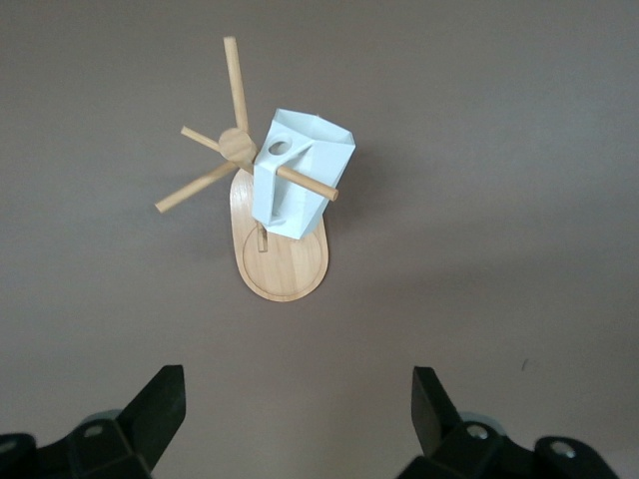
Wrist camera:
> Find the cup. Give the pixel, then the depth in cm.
x=318, y=155, 31.9 cm
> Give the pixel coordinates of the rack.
x=285, y=266
